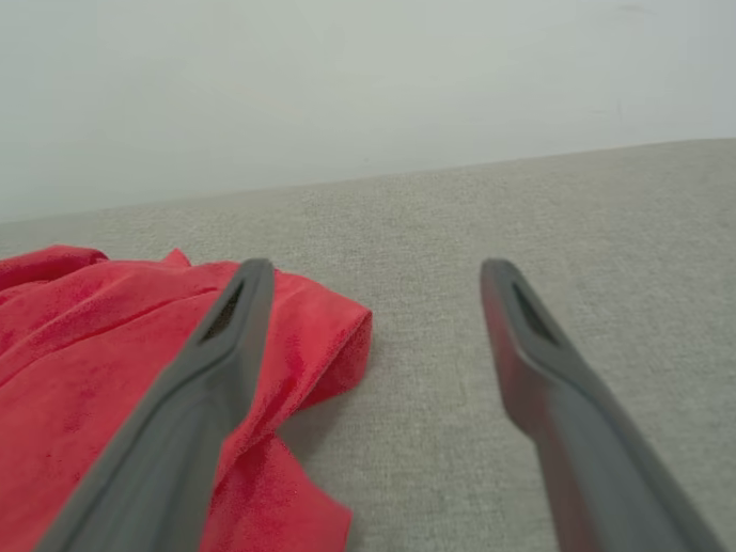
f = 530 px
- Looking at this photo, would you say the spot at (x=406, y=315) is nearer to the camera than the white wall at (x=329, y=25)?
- Yes
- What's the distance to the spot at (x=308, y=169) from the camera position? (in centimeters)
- Close to 57.0cm.
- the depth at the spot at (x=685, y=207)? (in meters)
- Roughly 0.305m from the viewpoint.
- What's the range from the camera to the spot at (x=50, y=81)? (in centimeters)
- It's roughly 52.0cm from the lens.
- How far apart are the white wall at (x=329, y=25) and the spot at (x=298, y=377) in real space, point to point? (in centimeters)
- It comes to 40.7cm.
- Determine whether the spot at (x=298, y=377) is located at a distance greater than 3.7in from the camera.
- Yes
